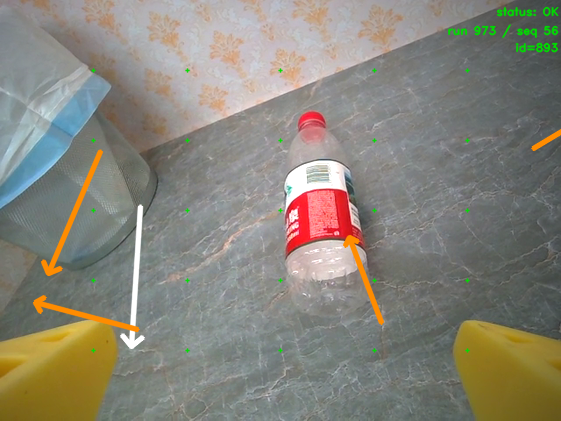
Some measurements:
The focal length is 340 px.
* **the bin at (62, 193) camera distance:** 0.44 metres
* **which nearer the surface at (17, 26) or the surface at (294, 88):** The surface at (17, 26)
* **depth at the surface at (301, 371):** 0.26 metres
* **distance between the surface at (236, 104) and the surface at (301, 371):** 0.45 metres
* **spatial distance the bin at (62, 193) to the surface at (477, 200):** 0.48 metres
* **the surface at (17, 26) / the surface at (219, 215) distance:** 0.30 metres
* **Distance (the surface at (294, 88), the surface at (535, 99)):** 0.33 metres
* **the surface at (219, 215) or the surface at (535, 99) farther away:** The surface at (219, 215)
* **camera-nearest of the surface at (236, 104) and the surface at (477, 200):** The surface at (477, 200)
